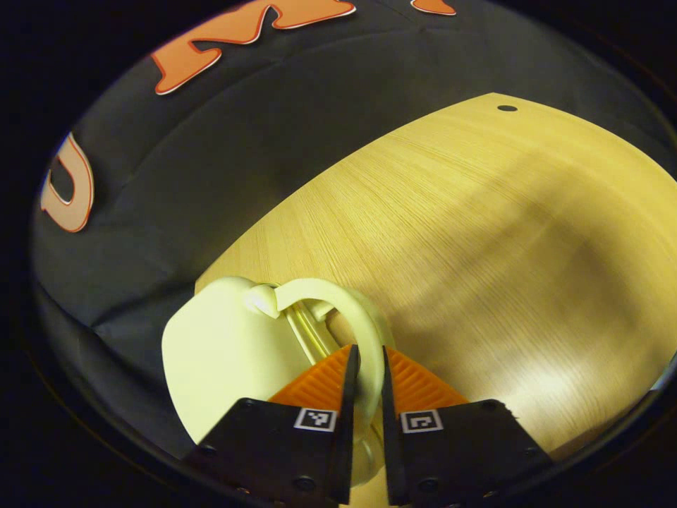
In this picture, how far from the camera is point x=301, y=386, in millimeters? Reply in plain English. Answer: The estimated depth of point x=301, y=386 from the camera is 90 millimeters.
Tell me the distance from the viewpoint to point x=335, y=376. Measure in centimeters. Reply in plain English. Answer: The depth of point x=335, y=376 is 10.1 centimeters.
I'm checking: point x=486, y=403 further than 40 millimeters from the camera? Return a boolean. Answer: True
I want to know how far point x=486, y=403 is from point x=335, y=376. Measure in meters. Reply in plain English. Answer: Straight-line distance, point x=486, y=403 to point x=335, y=376: 0.075 meters.
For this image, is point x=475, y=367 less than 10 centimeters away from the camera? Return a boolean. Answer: False
